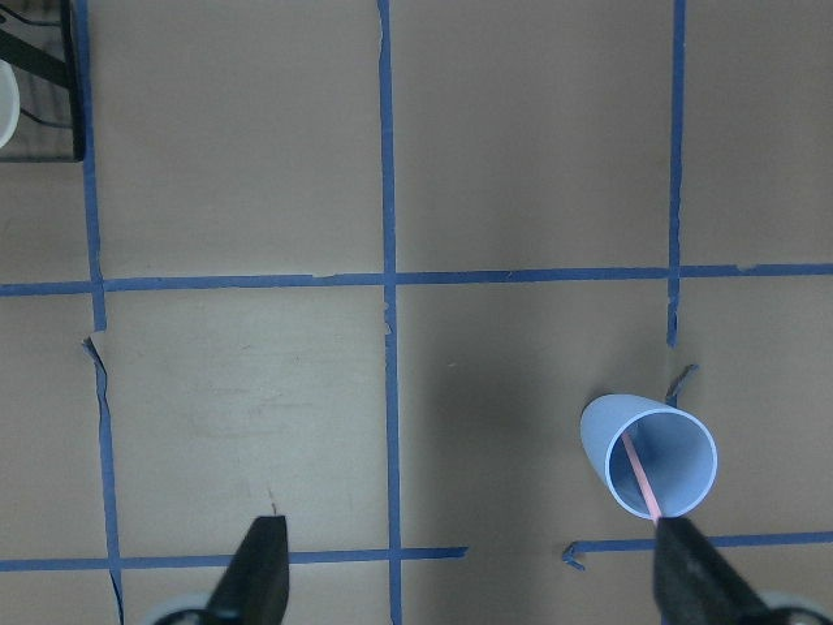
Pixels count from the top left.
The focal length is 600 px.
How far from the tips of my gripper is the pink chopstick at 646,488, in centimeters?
32.1 cm
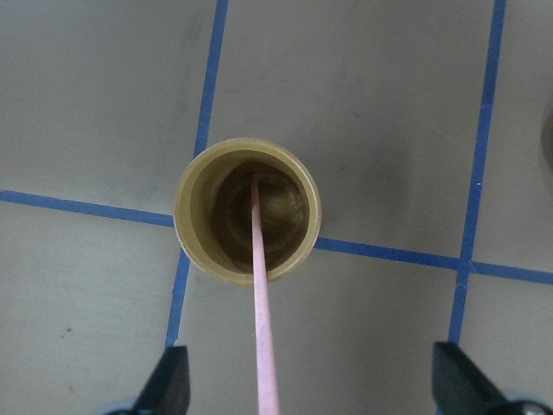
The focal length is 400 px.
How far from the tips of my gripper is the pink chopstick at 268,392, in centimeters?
2.1 cm
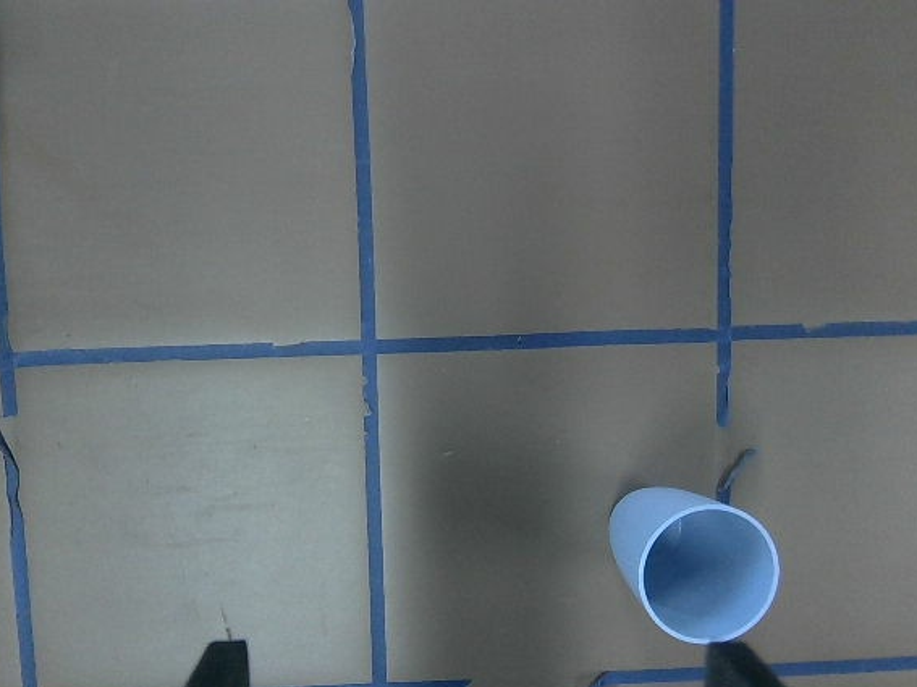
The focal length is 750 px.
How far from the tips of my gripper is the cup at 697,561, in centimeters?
38.0 cm
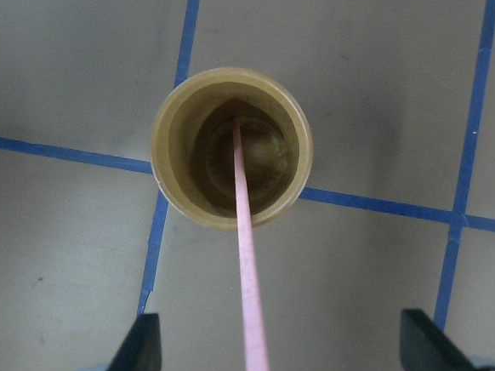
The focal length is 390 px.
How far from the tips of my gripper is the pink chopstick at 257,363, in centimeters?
3.5 cm
